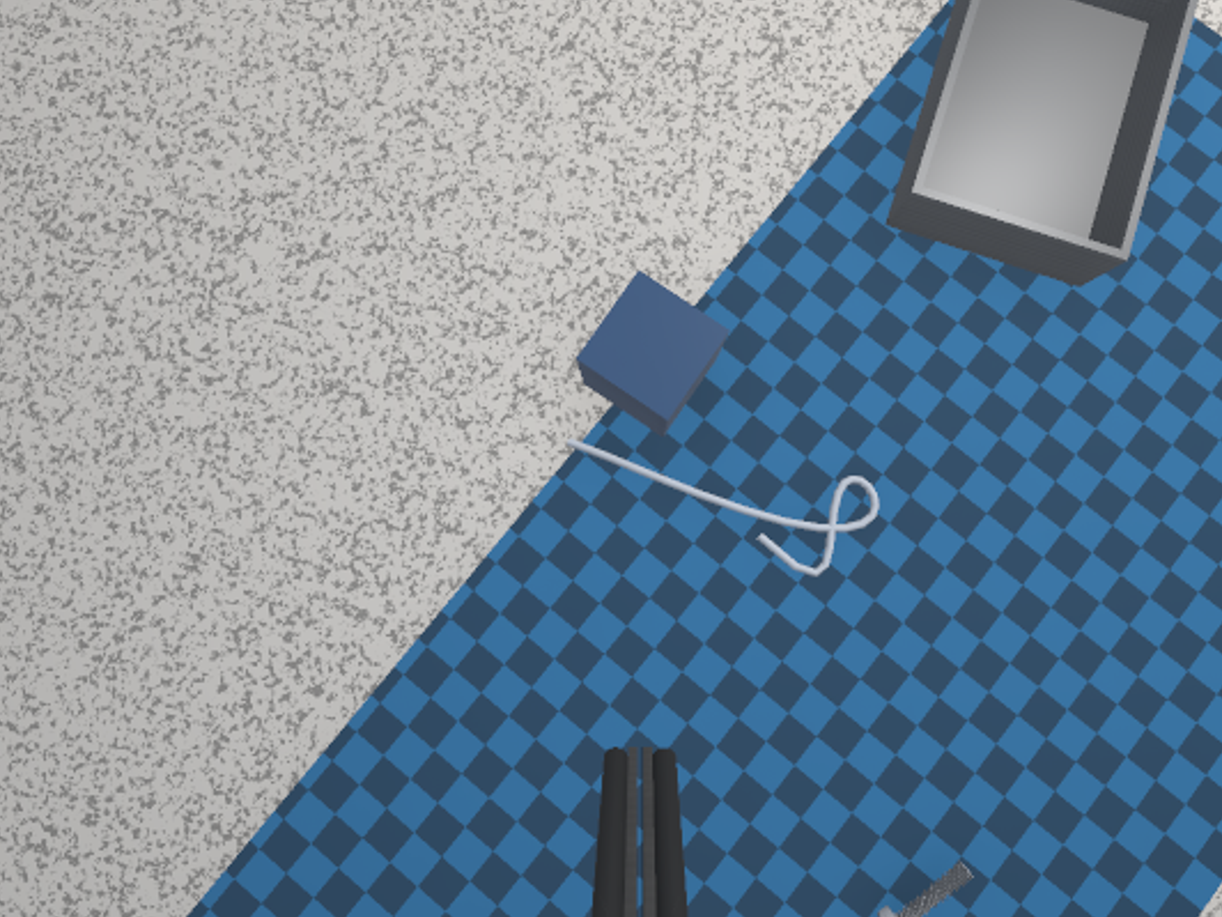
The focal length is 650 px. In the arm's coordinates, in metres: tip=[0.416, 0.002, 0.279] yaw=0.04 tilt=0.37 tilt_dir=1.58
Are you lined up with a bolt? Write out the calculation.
Bolt: pixel (922, 904)
Spot straight below the gripper: (634, 615)
Gap right in the picture: about 0.122 m
Gap up in the picture: about -0.119 m
Picture right, in the arm's axes = (cos(yaw), sin(yaw)) = (cos(0.04), sin(0.04)) = (0.999, 0.040)
Picture up, in the arm's axes = (-sin(yaw), cos(yaw)) = (-0.040, 0.999)
Move = gap right * picture right + gap up * picture up = 0.122 * (0.999, 0.040) + (-0.119) * (-0.040, 0.999) = (0.127, -0.114) m
New position = tip + move = (0.416, 0.002) + (0.127, -0.114) = (0.543, -0.112) m
Distance to move = sqrt(0.127^2 + (-0.114)^2) = 0.171 m
Lined up (within 0.02 m)? 0.171 >= 0.02, so no
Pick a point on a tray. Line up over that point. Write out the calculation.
Tray: pixel (1048, 102)
Spot straight below the gripper: (634, 615)
Gap right in the picture: about 0.201 m
Gap up in the picture: about 0.247 m
Picture right, in the arm's axes = (cos(yaw), sin(yaw)) = (cos(0.04), sin(0.04)) = (0.999, 0.040)
Picture up, in the arm's axes = (-sin(yaw), cos(yaw)) = (-0.040, 0.999)
Move = gap right * picture right + gap up * picture up = 0.201 * (0.999, 0.040) + 0.247 * (-0.040, 0.999) = (0.191, 0.255) m
New position = tip + move = (0.416, 0.002) + (0.191, 0.255) = (0.607, 0.257) m
Distance to move = sqrt(0.191^2 + 0.255^2) = 0.319 m
Already lined up (within 0.02 m)? 0.319 >= 0.02, so no
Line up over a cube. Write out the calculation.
Cube: pixel (651, 352)
Spot straight below the gripper: (634, 615)
Gap right in the picture: about 0.006 m
Gap up in the picture: about 0.110 m
Picture right, in the arm's axes = (cos(yaw), sin(yaw)) = (cos(0.04), sin(0.04)) = (0.999, 0.040)
Picture up, in the arm's axes = (-sin(yaw), cos(yaw)) = (-0.040, 0.999)
Move = gap right * picture right + gap up * picture up = 0.006 * (0.999, 0.040) + 0.110 * (-0.040, 0.999) = (0.002, 0.110) m
New position = tip + move = (0.416, 0.002) + (0.002, 0.110) = (0.418, 0.112) m
Distance to move = sqrt(0.002^2 + 0.110^2) = 0.110 m
Already lined up (within 0.02 m)? 0.110 >= 0.02, so no
